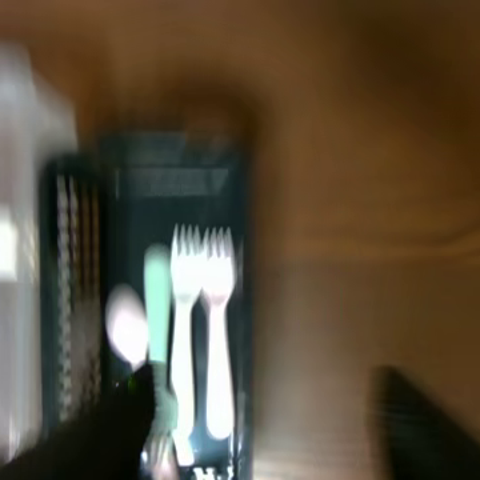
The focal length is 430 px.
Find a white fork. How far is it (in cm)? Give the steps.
Position in the image: (219, 284)
Opposite edges: (217, 437), (219, 231)
Size in the image = √((219 − 217)² + (437 − 231)²) = 206 px
True size ≈ 16.8 cm
Depth = focal length × true size / size in the image = 430 × 16.8 / 206 = 35.1 cm
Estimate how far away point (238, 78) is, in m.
0.36
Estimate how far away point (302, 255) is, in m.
0.36
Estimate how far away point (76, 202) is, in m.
0.32
